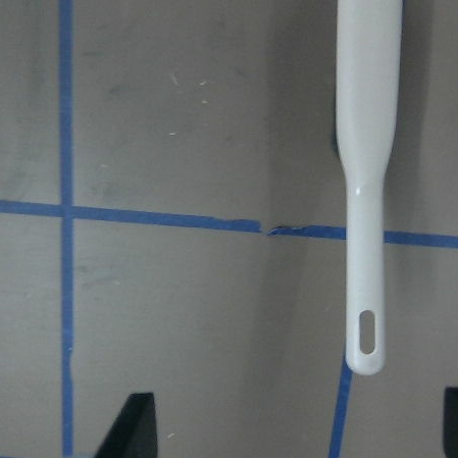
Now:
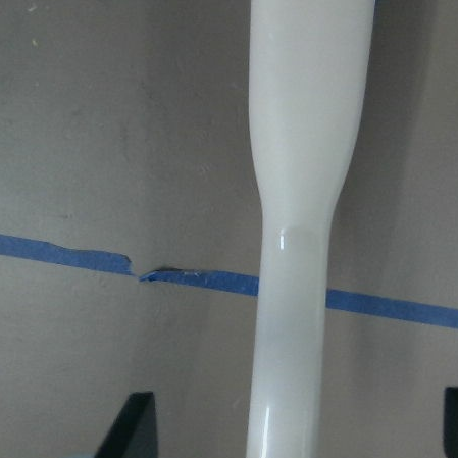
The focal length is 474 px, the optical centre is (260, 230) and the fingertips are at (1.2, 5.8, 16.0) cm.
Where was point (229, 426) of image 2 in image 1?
[322, 325]
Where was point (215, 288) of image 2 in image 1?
[312, 236]
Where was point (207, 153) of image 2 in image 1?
[304, 155]
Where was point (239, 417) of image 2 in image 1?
[330, 318]
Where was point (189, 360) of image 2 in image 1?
[297, 283]
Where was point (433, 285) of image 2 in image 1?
[444, 222]
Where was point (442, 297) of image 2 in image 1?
[450, 229]
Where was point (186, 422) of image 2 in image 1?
[295, 325]
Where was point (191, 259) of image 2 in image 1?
[296, 219]
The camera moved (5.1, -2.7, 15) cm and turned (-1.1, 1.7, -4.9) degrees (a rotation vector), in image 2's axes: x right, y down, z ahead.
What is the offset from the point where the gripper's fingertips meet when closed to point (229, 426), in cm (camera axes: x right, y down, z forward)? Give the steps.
Same point in image 1: (322, 325)
Lens distortion: small
With the camera's turn undone = (322, 325) rotated by (1.1, -1.7, 4.9) degrees = (300, 320)
Parallax in y = 320 - 426 = -106 px
Pixels from centre = 320 - 230 = 90 px
Depth = (focal length * move down - pixels from centre * move ahead) / parallax = (474 * (-2.7) - 90 * 15) / (-106) = (-1279.8 - 1350) / (-106) = -2629.8 / (-106) = 24.8 cm
Right of the camera = (x - centre x) * depth / focal length = (229 - 260) * 24.8 / 474 = -1.6 cm
Down from the camera = (y - centre y) * depth / focal length = (426 - 230) * 24.8 / 474 = 10.3 cm
From the fingertips = (right, down, depth) - fingertips = (-1.6, 10.3, 24.8) - (1.2, 5.8, 16.0) = (-2.8, 4.5, 8.8) cm
Between the fingers? no
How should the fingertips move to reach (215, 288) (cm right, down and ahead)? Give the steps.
Same point in image 1: (312, 236)
Lens distortion: small
With the camera's turn undone = (312, 236) rotated by (1.1, -1.7, 4.9) degrees = (298, 231)
Parallax in x = 298 - 215 = 83 px
Pixels from centre = 298 - 260 = 38 px
Depth = (focal length * move right - pixels from centre * move ahead) / parallax = (474 * 5.1 - 38 * 15) / 83 = (2417.4 - 570) / 83 = 1847.4 / 83 = 22.3 cm
Right of the camera = (x - centre x) * depth / focal length = (215 - 260) * 22.3 / 474 = -2.1 cm
Down from the camera = (y - centre y) * depth / focal length = (288 - 230) * 22.3 / 474 = 2.7 cm
From the fingertips = (right, down, depth) - fingertips = (-2.1, 2.7, 22.3) - (1.2, 5.8, 16.0) = (-3.3, -3.1, 6.3) cm
Between the fingers? no
